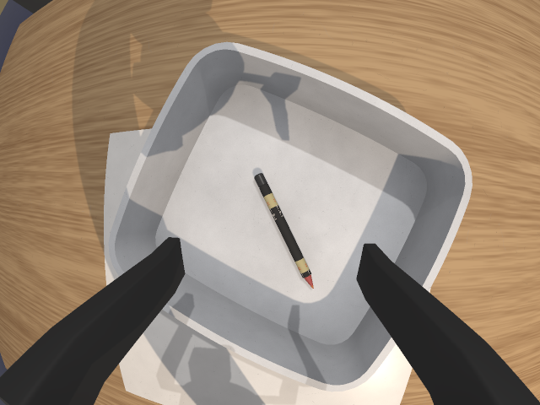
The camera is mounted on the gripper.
alignment offset from the gripper's centerline to the surface at (219, 305) (centimeters; positive means right and up) = -4.7, -9.5
closest to claw, the pen at (283, 228) or the surface at (209, 149) = pen at (283, 228)
gripper-frame in-plane end effector move to the surface at (299, 364) (centimeters; count right and up as positive) = 2.2, -11.5
forward reach from the fingertips to the bin at (322, 191) (centimeters) = 12.0
L/R of the bin at (322, 191) w.r.t. gripper = right
